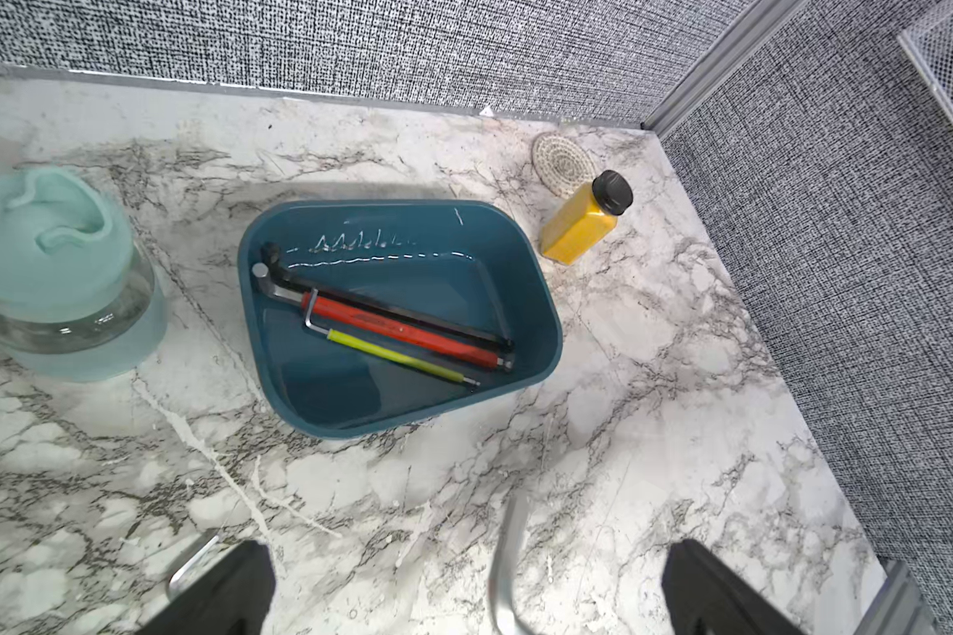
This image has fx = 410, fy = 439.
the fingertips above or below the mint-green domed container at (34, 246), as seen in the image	below
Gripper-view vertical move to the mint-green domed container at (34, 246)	up
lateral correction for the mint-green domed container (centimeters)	left 18.6
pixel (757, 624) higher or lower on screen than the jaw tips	lower
